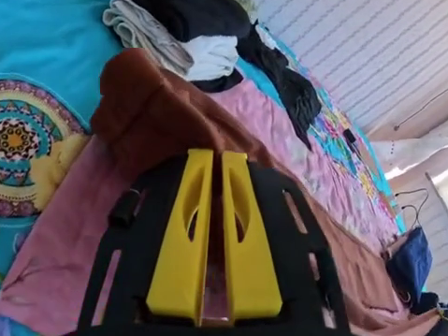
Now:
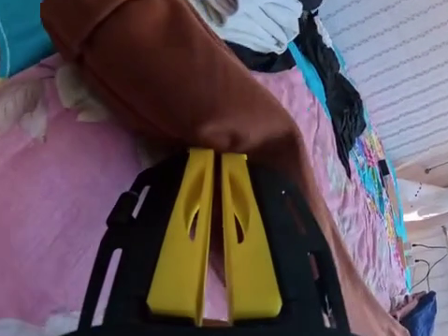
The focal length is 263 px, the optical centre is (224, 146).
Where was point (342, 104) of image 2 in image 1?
[294, 94]
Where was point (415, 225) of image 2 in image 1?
[399, 179]
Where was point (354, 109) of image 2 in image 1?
[305, 95]
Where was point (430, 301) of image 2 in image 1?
[418, 234]
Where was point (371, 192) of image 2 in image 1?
[339, 158]
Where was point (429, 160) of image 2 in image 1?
[396, 118]
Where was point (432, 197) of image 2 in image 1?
[408, 150]
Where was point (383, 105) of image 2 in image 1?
[339, 81]
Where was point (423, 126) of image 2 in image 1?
[380, 90]
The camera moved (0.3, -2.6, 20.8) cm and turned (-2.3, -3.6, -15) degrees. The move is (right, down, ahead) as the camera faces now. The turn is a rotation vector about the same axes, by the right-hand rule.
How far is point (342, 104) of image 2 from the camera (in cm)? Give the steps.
In image 1: (294, 94)
Lens distortion: too large to triangulate
Depth ~ 95.3 cm
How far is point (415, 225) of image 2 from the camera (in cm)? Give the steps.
In image 1: (399, 179)
Lens distortion: too large to triangulate
Depth ~ 205.6 cm
